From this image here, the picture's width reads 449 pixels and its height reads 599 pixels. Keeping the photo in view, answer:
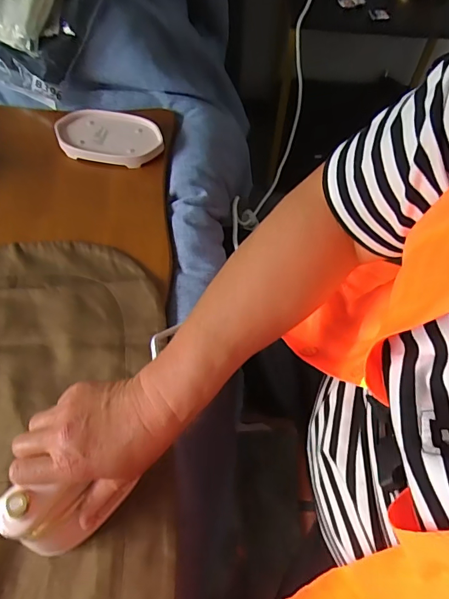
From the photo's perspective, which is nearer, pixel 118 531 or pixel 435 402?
pixel 435 402

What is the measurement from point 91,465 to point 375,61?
4.138 ft

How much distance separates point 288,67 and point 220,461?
3.866ft

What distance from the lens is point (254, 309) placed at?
1.131 feet

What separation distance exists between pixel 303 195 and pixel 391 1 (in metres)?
0.957

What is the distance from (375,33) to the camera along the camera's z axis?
3.113 ft

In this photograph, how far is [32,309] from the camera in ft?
1.765

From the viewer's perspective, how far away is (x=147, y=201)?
0.630 meters

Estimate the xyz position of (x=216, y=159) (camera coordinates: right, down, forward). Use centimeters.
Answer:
(-1.2, -21.9, 69.4)

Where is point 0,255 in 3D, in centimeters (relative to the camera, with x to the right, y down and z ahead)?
(-29.1, -5.6, 57.9)

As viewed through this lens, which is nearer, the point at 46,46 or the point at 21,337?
the point at 21,337

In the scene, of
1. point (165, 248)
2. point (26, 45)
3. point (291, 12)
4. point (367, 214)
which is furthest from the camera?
point (291, 12)

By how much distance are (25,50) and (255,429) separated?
2.693 ft

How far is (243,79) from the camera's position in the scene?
4.521 feet

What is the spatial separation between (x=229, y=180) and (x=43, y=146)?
0.294 m

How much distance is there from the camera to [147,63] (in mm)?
739

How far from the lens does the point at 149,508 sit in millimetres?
433

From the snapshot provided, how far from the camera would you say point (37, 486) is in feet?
1.128

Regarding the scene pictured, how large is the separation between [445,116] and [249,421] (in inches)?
32.48

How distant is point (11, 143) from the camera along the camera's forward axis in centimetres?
72.4

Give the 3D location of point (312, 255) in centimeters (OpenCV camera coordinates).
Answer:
(6.7, -3.4, 33.6)

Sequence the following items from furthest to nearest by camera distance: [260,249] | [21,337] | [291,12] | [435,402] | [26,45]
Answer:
[291,12] > [26,45] > [21,337] > [260,249] > [435,402]
